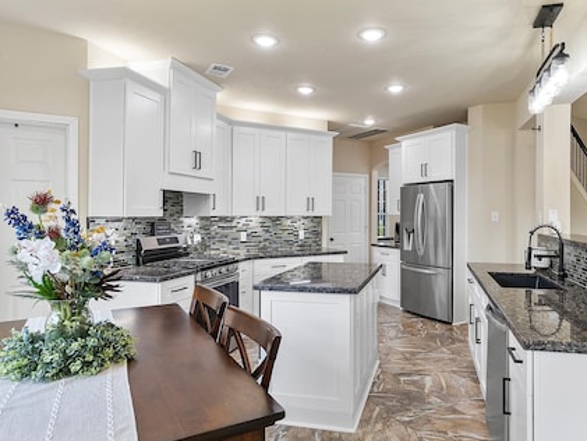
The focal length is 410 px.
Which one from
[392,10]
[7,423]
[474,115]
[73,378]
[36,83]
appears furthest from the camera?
[474,115]

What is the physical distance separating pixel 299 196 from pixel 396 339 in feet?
7.08

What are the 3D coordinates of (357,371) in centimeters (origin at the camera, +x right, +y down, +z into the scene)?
(43, 98, 270)

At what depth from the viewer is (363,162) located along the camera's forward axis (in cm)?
722

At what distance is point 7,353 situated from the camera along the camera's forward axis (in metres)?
1.41

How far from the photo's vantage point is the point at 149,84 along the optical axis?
131 inches

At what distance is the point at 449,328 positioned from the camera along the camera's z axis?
15.4 ft

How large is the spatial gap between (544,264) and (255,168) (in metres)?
3.27

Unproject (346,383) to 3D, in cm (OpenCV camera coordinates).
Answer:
(34, 99, 255)

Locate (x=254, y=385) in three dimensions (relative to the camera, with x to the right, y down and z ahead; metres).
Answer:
(-0.11, 0.49, 1.28)

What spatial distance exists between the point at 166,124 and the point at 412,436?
2948 millimetres

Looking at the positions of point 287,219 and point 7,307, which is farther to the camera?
point 287,219

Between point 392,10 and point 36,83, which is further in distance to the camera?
point 36,83

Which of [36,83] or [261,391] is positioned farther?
[36,83]

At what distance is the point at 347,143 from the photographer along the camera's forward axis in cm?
703

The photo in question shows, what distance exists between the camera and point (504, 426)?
195 cm

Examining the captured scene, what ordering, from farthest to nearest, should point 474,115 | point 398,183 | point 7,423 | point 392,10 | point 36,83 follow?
point 398,183 → point 474,115 → point 36,83 → point 392,10 → point 7,423

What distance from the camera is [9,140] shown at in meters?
3.08

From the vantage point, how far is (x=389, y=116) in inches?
212

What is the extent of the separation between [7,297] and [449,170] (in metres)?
4.44

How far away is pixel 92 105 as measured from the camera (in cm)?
321

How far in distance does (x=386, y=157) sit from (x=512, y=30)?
14.6 feet

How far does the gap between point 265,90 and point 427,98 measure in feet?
6.02
